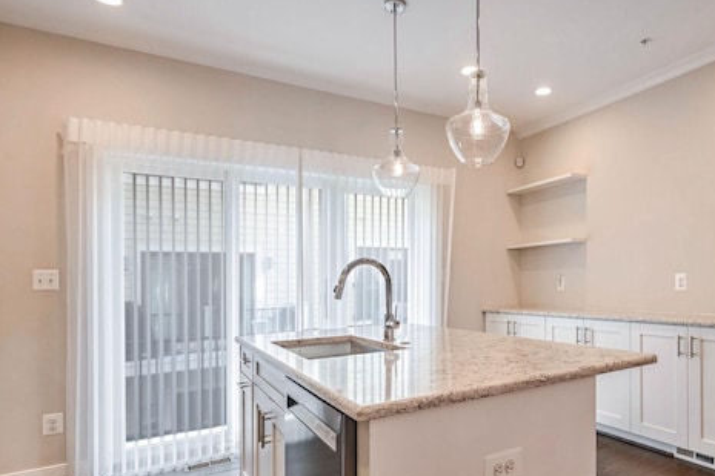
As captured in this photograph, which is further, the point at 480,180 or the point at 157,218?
the point at 480,180

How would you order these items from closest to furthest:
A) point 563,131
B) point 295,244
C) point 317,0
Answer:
point 317,0
point 295,244
point 563,131

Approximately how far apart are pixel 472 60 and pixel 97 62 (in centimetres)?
248

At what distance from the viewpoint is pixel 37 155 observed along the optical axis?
2988mm

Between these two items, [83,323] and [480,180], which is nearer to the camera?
[83,323]

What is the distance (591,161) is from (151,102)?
351 centimetres

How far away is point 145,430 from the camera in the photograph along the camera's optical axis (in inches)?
117

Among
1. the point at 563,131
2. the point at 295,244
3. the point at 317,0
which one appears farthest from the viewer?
the point at 563,131

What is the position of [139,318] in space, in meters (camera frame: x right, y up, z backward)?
(-1.38, -0.53, -3.03)

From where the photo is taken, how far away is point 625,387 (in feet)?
9.96

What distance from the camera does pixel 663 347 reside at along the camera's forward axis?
276cm

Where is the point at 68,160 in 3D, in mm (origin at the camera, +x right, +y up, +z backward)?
(-1718, 454, -2975)

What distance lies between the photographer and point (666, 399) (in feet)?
9.02

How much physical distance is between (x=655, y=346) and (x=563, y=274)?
1336 mm

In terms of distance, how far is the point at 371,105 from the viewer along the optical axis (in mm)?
3973

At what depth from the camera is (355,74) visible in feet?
11.8

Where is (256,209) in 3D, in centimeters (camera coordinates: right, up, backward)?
(-71, 19, -338)

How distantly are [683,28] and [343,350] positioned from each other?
2875 mm

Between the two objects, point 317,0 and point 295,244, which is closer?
point 317,0

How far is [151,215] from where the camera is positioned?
3100mm

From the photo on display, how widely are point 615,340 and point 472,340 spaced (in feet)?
5.63

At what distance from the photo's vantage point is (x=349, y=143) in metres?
3.85

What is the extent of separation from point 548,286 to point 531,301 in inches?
11.1
